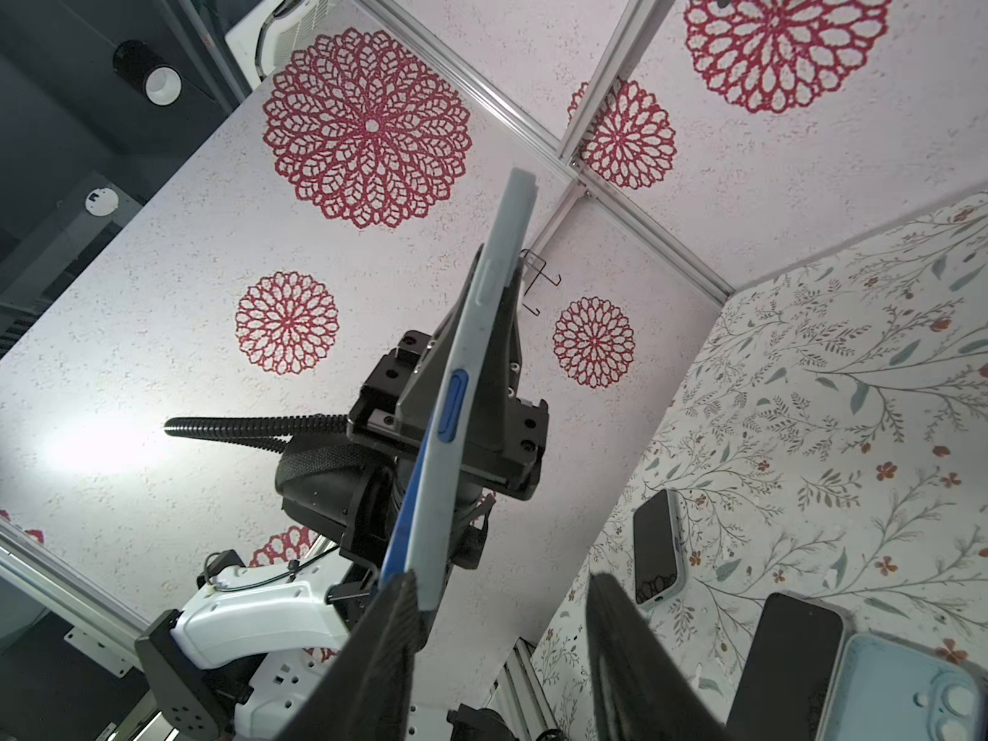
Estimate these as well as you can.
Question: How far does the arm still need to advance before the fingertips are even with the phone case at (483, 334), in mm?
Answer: Approximately 63 mm

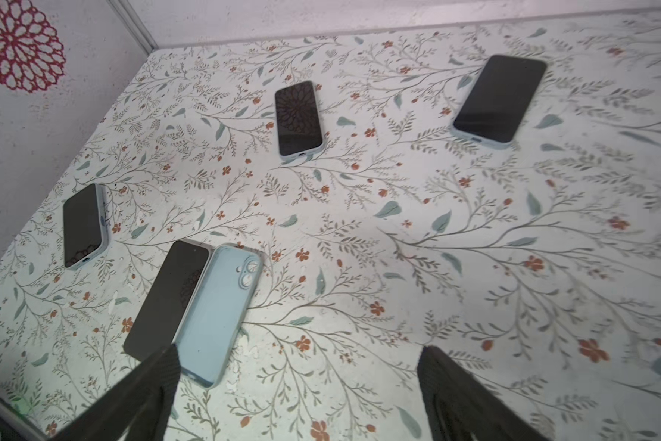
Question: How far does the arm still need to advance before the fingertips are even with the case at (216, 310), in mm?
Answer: Approximately 174 mm

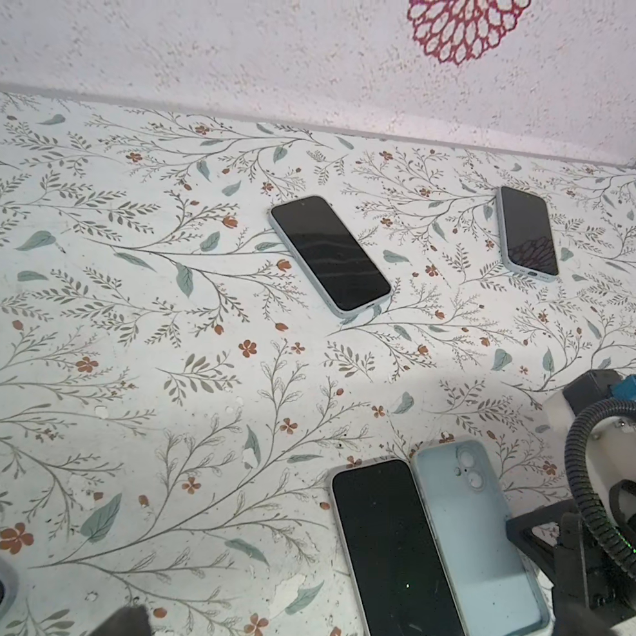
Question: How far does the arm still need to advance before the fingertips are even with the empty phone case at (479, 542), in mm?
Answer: Approximately 203 mm

